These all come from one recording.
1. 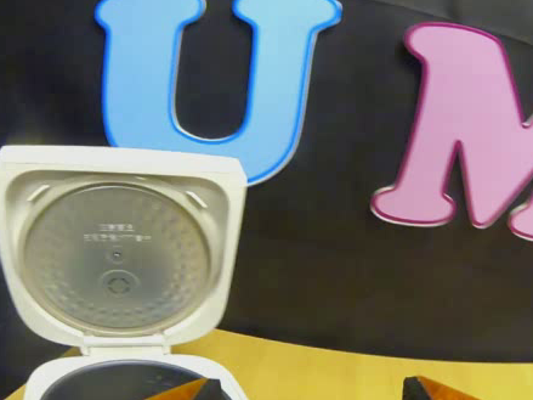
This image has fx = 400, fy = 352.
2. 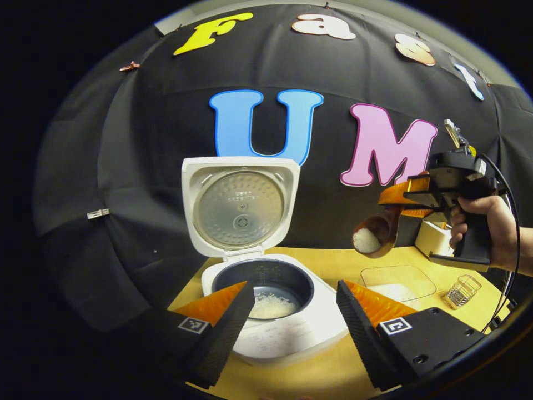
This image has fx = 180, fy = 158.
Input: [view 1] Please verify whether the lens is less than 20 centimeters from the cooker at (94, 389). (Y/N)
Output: N.
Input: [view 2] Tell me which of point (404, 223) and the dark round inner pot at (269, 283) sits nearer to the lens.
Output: The dark round inner pot at (269, 283), it seems.
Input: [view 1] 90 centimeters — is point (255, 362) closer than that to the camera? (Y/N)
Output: Y.
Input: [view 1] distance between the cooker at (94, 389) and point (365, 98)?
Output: ~51.4 centimeters
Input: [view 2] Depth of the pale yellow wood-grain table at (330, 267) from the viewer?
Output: About 58.7 centimeters from the camera.
